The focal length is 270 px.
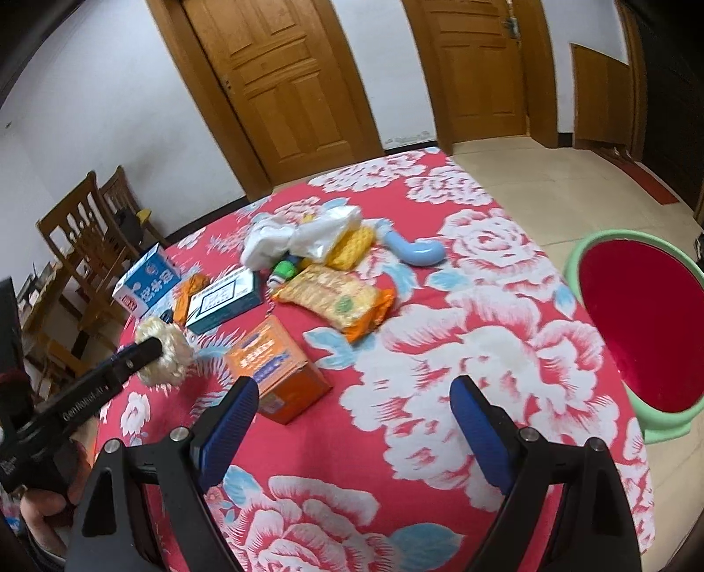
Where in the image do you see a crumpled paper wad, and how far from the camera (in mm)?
[169,358], 176 mm

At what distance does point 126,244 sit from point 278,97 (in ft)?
4.295

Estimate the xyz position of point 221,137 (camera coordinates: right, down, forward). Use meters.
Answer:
(-0.842, -1.083, 1.330)

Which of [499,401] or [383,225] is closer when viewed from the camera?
[499,401]

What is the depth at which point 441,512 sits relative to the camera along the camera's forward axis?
0.107 m

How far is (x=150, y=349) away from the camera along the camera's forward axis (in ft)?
0.534

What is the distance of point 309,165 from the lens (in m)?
1.765

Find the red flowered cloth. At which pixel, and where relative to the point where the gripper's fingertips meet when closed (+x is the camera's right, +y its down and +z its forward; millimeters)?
[462,361], offset (68, -2, 29)

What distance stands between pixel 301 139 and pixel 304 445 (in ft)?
6.378

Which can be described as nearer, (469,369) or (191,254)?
(469,369)

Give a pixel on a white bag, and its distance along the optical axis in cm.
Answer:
(304, 235), 22.2 cm

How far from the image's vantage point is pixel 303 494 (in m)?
0.134

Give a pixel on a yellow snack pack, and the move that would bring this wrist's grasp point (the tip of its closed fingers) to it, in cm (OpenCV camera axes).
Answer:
[338, 302], offset (-1.1, -3.9, 6.3)

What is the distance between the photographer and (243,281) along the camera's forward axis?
250 millimetres

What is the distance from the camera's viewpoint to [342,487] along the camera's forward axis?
132 millimetres

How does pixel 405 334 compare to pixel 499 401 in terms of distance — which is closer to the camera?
pixel 499 401

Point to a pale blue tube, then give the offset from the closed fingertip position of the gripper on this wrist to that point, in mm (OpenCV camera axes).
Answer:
(418, 251), offset (52, -81, 80)

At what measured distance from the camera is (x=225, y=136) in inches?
52.99

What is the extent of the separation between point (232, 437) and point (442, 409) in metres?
0.115

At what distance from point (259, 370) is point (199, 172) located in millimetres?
1945

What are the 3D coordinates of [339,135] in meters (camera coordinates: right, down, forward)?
(-0.089, -1.162, 1.573)

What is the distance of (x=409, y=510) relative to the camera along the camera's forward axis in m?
0.113

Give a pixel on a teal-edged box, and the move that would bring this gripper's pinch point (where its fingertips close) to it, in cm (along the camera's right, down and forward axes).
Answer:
(224,303), offset (-12.5, -3.9, 11.1)
